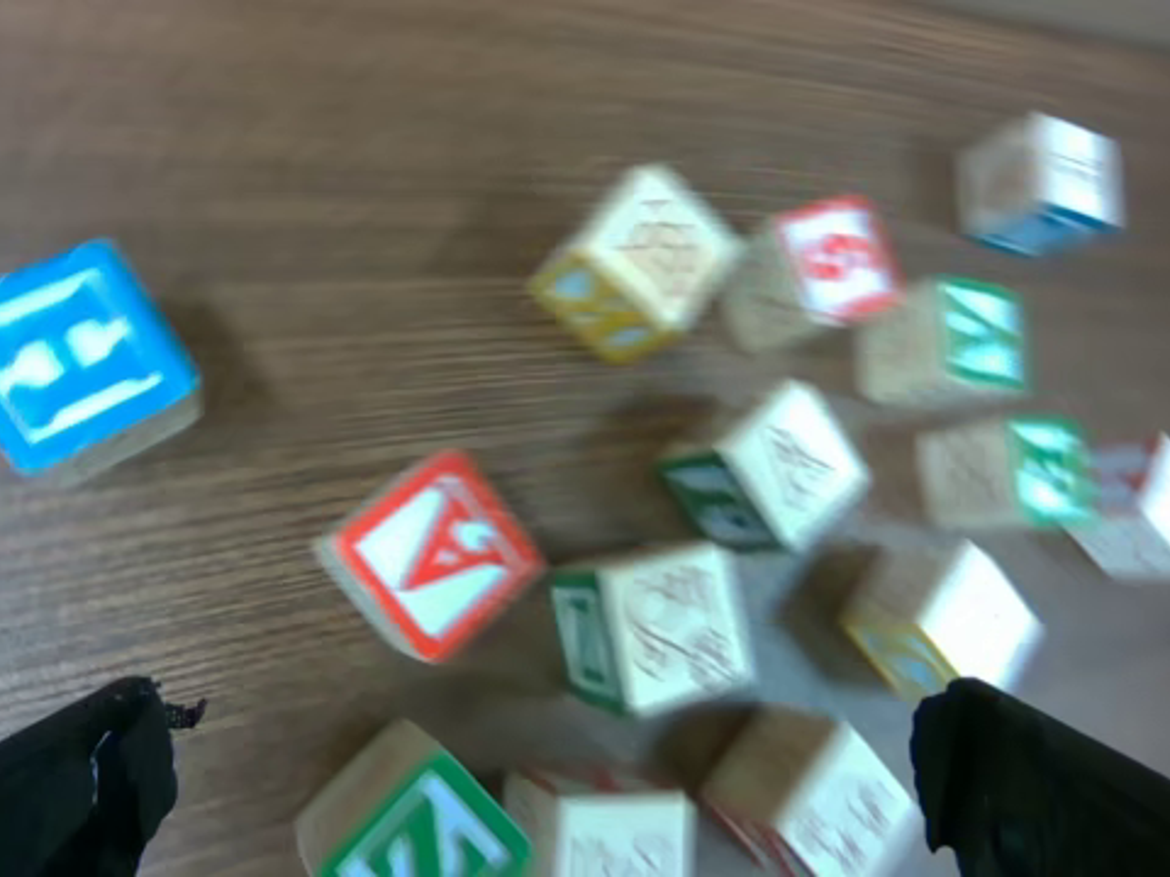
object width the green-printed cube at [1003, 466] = 30 mm
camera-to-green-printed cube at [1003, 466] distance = 218 mm
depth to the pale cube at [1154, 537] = 237 mm
